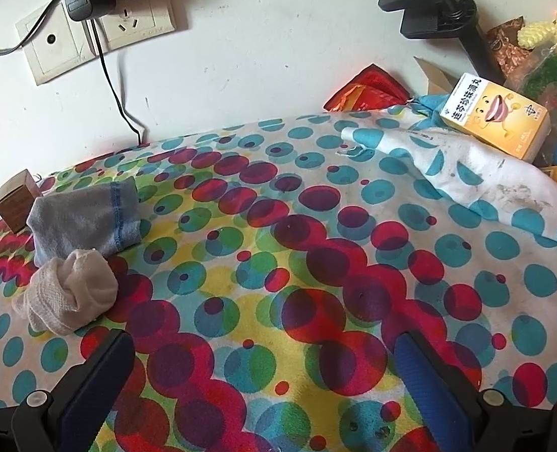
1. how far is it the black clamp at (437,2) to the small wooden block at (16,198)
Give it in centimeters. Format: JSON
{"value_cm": 42.2}
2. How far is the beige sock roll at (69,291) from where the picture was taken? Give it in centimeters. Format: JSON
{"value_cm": 14.0}
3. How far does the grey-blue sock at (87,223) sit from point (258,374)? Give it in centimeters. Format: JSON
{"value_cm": 15.7}
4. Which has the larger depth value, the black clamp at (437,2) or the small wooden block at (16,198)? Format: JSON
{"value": "small wooden block"}
